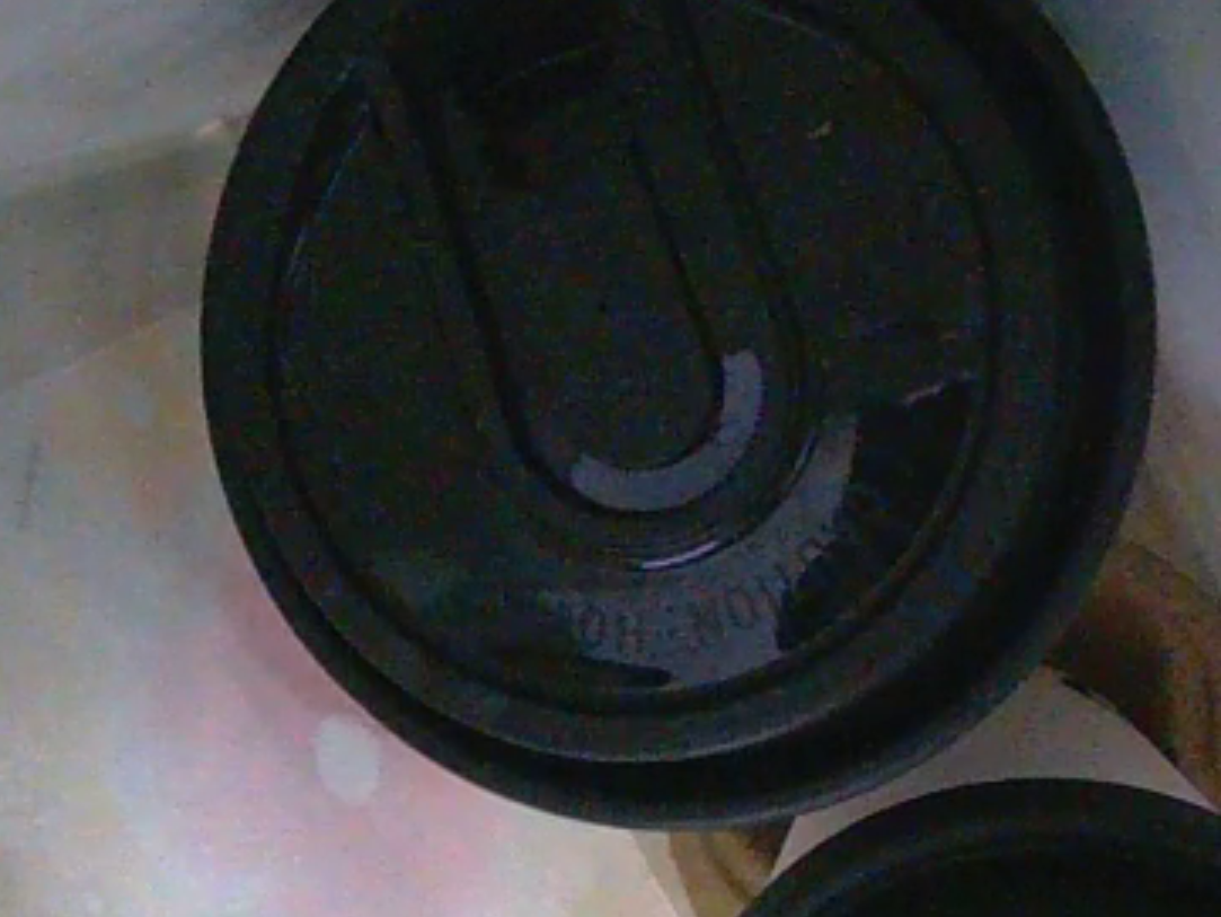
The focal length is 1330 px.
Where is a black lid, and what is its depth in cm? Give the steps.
Pixel: (681, 289)
Opposite edges: (204, 334), (1148, 334)
Size in the image = 1148 - 204 = 944 px
Actual size ≈ 8.0 cm
Depth = focal length × actual size / size in the image = 1330 × 8.0 / 944 = 11.3 cm
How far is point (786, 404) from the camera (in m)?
0.106
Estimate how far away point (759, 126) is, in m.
0.103
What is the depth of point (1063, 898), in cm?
13.1
